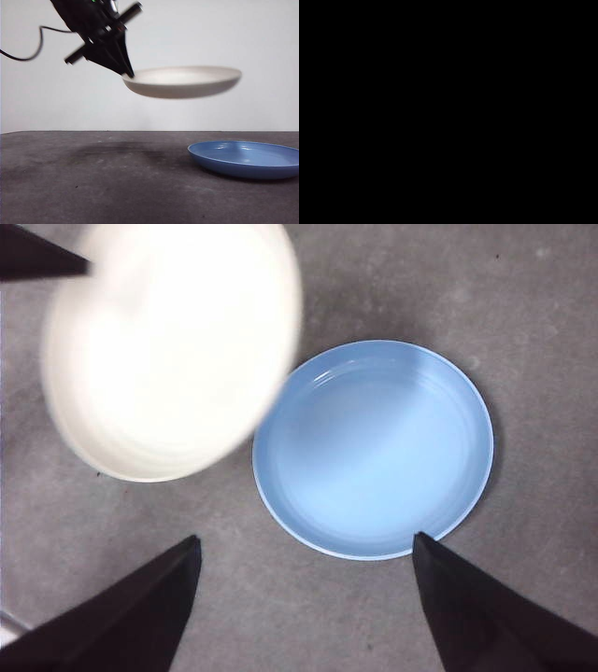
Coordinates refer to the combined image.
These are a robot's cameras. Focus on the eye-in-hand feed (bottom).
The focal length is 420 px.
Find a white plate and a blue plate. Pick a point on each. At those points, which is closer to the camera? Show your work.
White plate: pixel (173, 350), depth ≈ 28.1 cm
Blue plate: pixel (374, 448), depth ≈ 37.1 cm
Compare the depths: 28.1 < 37.1
Closer: white plate
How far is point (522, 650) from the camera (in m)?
0.07
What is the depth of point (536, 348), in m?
0.38
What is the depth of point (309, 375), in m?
0.40
